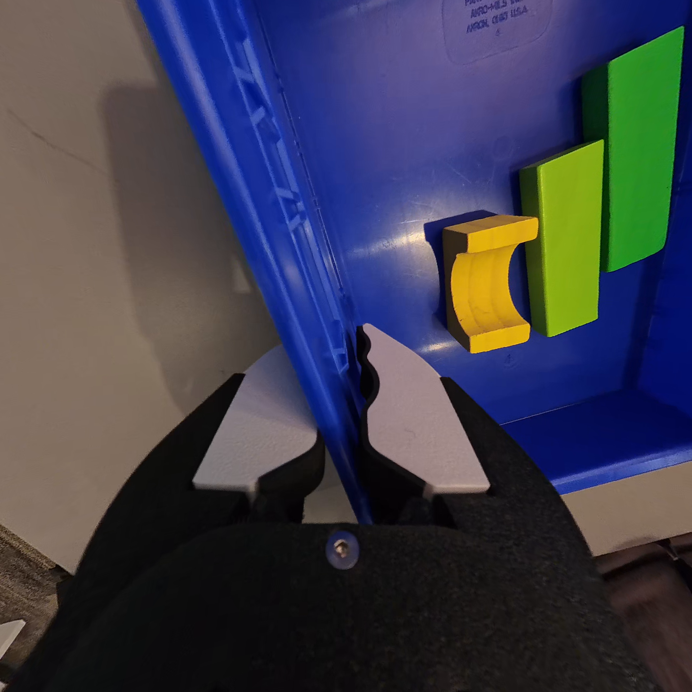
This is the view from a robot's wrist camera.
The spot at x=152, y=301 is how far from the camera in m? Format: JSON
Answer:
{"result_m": 0.16}
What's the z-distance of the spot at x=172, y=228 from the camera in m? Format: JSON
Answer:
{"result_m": 0.14}
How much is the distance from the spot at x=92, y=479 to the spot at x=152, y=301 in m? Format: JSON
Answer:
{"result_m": 0.15}
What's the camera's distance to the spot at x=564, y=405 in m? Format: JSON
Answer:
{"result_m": 0.21}
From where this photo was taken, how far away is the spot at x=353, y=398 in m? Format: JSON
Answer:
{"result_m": 0.10}
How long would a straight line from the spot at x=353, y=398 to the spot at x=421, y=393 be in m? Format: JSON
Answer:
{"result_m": 0.03}
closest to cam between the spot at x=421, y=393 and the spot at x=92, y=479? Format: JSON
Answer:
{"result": "spot at x=421, y=393"}
